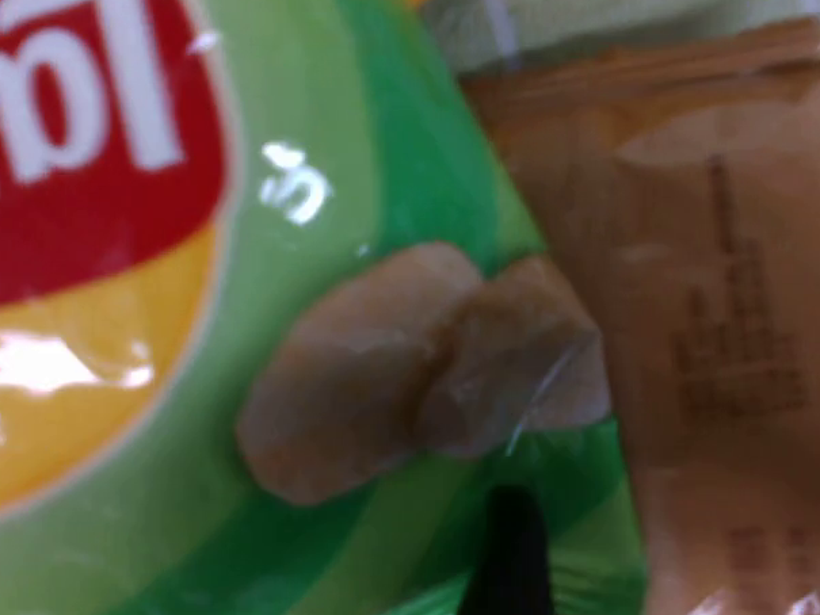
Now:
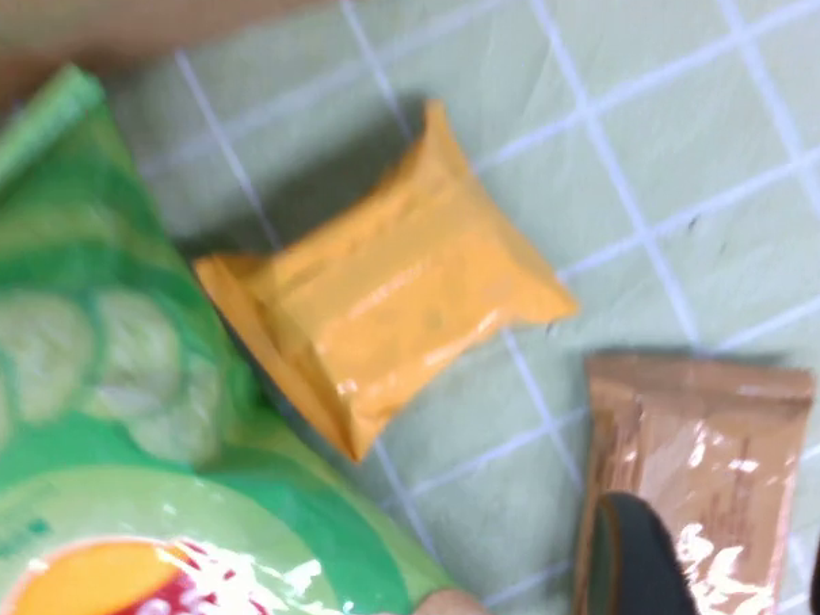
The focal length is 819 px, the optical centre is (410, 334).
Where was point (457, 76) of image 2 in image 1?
out of view
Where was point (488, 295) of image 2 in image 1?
out of view
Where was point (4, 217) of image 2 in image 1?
out of view
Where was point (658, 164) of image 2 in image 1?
out of view
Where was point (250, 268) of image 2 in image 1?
out of view
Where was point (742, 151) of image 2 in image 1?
out of view
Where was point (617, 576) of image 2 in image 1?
on the gripper
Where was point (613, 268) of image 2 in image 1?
out of view
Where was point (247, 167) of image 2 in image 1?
out of view
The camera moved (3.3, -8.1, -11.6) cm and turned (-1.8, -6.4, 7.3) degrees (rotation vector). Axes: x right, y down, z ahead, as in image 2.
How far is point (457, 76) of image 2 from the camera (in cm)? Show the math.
Match in image 1: out of view, so can't triangulate
Depth by eye ≈ 23.3 cm
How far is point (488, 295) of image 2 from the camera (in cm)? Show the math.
Match in image 1: out of view, so can't triangulate
Depth by eye ≈ 21.1 cm
